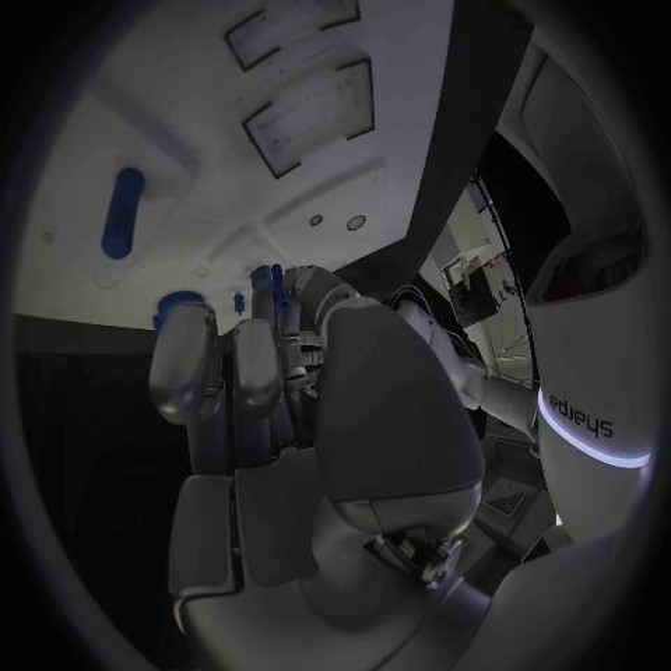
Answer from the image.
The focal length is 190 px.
1. Please tell me the depth of pixel column 359, row 224 as seen from the camera. Tell me briefly.
It's 20.1 cm away.
2. Please tell me the depth of pixel column 285, row 155 as seen from the camera. Tell me briefly.
It's 8.8 cm away.
3. Please tell me the depth of pixel column 358, row 238 as seen from the camera. Tell me briefly.
It's 22.9 cm away.
4. Please tell me the depth of pixel column 288, row 136 as seen from the camera. Tell me briefly.
It's 7.8 cm away.
5. Please tell me the depth of pixel column 167, row 266 as seen from the camera. Tell me briefly.
It's 12.9 cm away.
